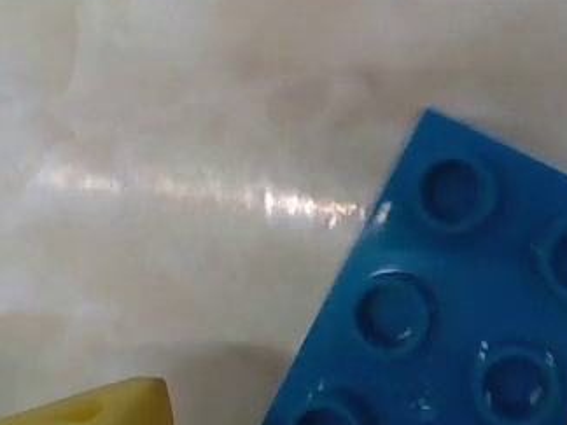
the blue lego near (x=476, y=329) distance to camera = 8cm
point (x=503, y=70) depth estimate = 10cm
point (x=359, y=186) distance from viewpoint = 10cm
which nearer point (x=6, y=90) vs point (x=431, y=326) = point (x=431, y=326)
point (x=76, y=30) range from camera = 11cm
point (x=224, y=130) depth = 11cm
